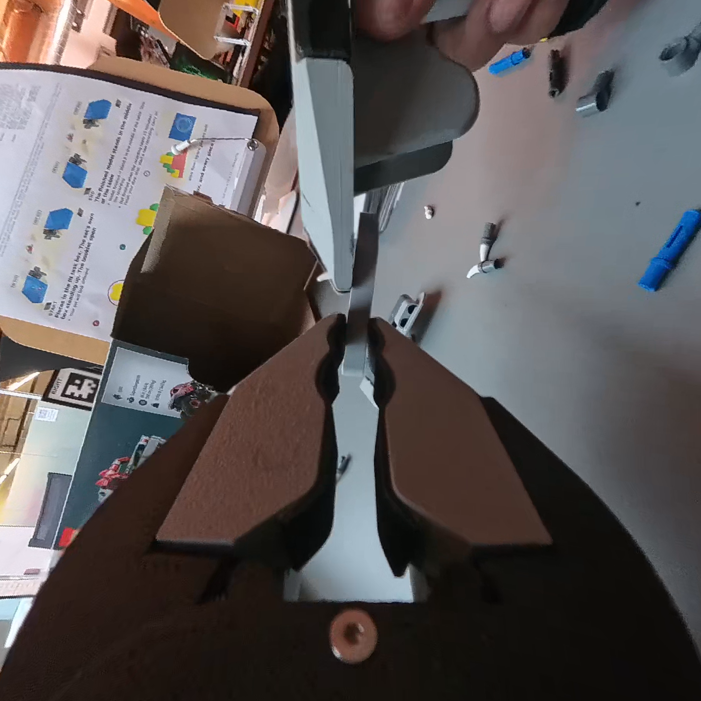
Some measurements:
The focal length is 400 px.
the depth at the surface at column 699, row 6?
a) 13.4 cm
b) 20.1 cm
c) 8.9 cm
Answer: a
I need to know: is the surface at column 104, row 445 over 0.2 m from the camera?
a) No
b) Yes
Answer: b
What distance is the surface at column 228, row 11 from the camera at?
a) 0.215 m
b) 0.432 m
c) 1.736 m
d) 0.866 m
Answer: c
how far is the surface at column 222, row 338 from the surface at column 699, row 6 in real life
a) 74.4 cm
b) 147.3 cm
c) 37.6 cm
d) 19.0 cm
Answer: c
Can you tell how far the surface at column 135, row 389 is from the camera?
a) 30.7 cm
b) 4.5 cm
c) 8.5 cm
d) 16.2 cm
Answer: a
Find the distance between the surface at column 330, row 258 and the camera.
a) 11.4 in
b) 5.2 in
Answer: b
